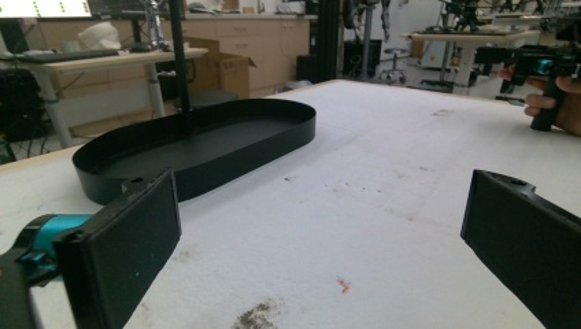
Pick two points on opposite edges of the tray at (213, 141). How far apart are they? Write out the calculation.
Actual size: about 25.2 cm
Edge pixels: (82, 181), (315, 124)
Size in pixels = sqrt((315 - 82)^2 + (181 - 124)^2) = 240 px
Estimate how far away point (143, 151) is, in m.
0.356
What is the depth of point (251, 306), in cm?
16.7
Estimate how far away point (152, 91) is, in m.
1.899
